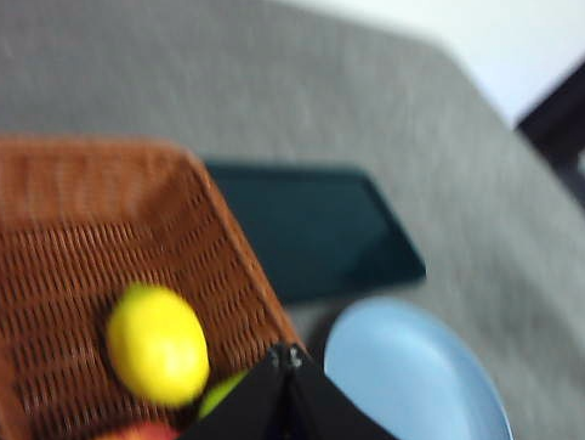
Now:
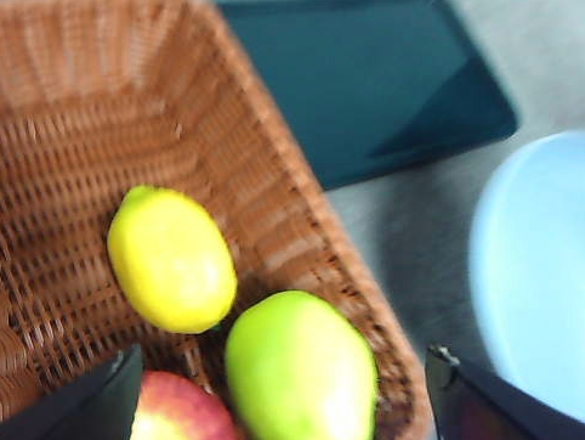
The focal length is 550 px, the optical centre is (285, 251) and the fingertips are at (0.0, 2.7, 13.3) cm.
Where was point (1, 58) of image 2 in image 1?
[35, 183]
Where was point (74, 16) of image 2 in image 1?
[97, 159]
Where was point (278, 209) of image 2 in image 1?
[244, 313]
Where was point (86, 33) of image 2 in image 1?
[103, 172]
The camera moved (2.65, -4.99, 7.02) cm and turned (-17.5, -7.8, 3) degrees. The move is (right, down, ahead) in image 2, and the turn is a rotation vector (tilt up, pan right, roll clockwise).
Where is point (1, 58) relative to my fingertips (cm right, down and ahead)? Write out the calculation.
Same point in image 1: (35, 183)
Lens distortion: small
Without the rotation = (35, 183) rotated by (17.5, 7.8, -3) degrees = (97, 21)
Disparity in x = 97 - 1 = 96 px
Pixels from centre = 97 - 285 = -188 px
Depth = (focal length * move right - pixels from centre * move ahead) / disparity = (550 * 2.65 - (-188) * 7.02) / 96 = (1457.5 - (-1319.76)) / 96 = 2777.26 / 96 = 28.9 cm
Right of the camera = (x - centre x) * depth / focal length = (1 - 285) * 28.9 / 550 = -14.9 cm
Down from the camera = (y - centre y) * depth / focal length = (58 - 251) * 28.9 / 550 = -10.1 cm
Offset = (right, down, depth) - fingertips = (-14.9, -10.1, 28.9) - (0.0, 2.7, 13.3) = (-14.9, -12.8, 15.6) cm
Between the fingers? no
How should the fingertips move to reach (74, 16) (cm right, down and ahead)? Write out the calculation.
Same point in image 1: (97, 159)
Lens distortion: small
Without the rotation = (97, 159) rotated by (17.5, 7.8, -3) degrees = (154, -12)
Disparity in x = 154 - 74 = 80 px
Pixels from centre = 154 - 285 = -131 px
Depth = (focal length * move right - pixels from centre * move ahead) / disparity = (550 * 2.65 - (-131) * 7.02) / 80 = (1457.5 - (-919.62)) / 80 = 2377.12 / 80 = 29.7 cm
Right of the camera = (x - centre x) * depth / focal length = (74 - 285) * 29.7 / 550 = -11.4 cm
Down from the camera = (y - centre y) * depth / focal length = (16 - 251) * 29.7 / 550 = -12.7 cm
Offset = (right, down, depth) - fingertips = (-11.4, -12.7, 29.7) - (0.0, 2.7, 13.3) = (-11.4, -15.4, 16.4) cm
Between the fingers? no
